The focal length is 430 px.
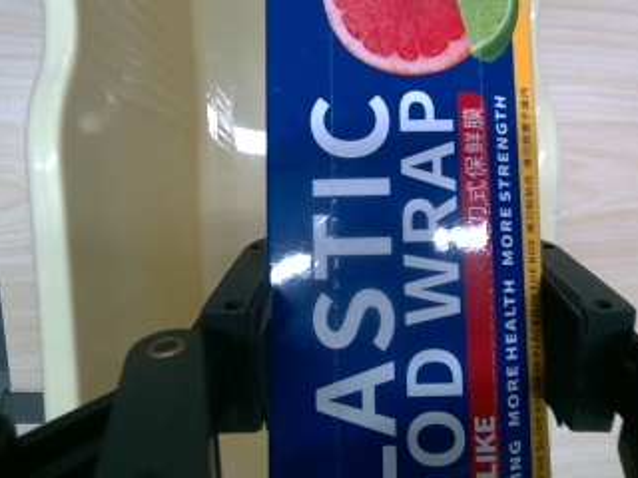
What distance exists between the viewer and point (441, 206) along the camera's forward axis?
0.08m

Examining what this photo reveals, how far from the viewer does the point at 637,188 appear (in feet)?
1.02

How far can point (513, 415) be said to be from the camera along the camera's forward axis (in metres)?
0.08

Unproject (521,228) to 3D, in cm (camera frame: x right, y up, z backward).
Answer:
(4.0, 0.2, -8.2)

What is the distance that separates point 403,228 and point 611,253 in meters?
0.31

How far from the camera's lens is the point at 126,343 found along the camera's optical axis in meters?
0.18

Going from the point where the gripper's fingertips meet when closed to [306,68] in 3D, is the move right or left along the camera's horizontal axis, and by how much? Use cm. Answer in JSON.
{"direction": "left", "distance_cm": 2.2}

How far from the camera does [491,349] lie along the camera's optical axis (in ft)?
0.26

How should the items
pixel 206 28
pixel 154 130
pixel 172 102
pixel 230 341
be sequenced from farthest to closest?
pixel 206 28 → pixel 172 102 → pixel 154 130 → pixel 230 341

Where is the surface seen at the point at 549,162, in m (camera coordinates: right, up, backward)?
(0.084, 0.028, -0.150)

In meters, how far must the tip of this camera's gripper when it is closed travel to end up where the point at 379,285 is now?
0.03

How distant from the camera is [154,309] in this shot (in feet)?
0.69

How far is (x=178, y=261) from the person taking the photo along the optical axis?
0.25 m

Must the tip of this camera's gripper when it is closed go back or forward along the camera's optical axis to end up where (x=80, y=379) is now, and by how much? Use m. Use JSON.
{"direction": "forward", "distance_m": 0.034}

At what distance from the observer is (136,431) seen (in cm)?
5.4

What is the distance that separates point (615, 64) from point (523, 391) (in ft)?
1.06

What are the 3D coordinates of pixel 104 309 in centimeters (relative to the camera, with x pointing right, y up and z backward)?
(-7.7, -2.6, -16.3)

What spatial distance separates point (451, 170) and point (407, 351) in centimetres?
3.6

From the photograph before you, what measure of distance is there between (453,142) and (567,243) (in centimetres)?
28.2

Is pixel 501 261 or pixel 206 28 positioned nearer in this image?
pixel 501 261

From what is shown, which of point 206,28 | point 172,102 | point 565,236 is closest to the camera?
point 172,102

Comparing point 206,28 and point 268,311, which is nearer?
point 268,311

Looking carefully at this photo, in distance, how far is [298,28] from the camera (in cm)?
8.6

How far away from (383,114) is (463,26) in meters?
0.02

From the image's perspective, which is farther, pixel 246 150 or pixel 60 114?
pixel 246 150

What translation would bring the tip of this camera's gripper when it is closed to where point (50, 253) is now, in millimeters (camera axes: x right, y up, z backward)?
(-102, 3, -28)

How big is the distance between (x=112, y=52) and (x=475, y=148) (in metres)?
0.15
